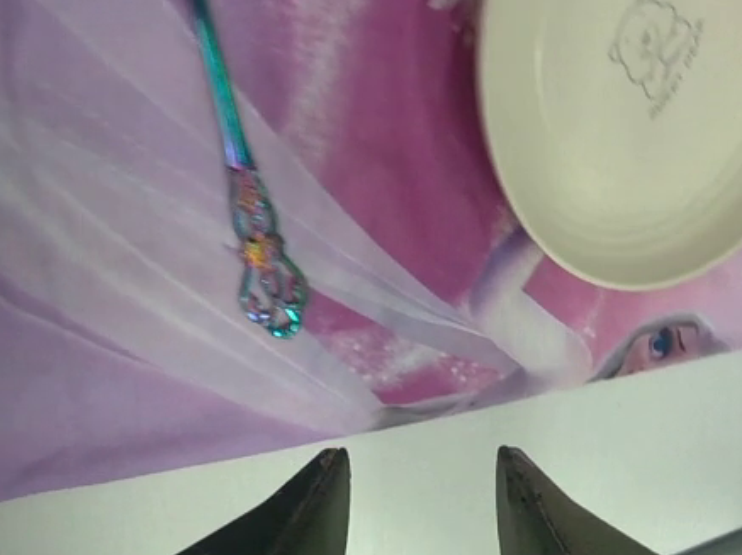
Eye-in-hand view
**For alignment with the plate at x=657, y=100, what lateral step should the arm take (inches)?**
4.1 inches right, more or less.

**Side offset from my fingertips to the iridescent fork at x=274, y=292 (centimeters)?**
5.5 centimeters left or so.

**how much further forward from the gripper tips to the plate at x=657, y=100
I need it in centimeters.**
The plate at x=657, y=100 is 19.8 centimeters ahead.

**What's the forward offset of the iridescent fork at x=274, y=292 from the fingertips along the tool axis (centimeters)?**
The iridescent fork at x=274, y=292: 10.1 centimeters.

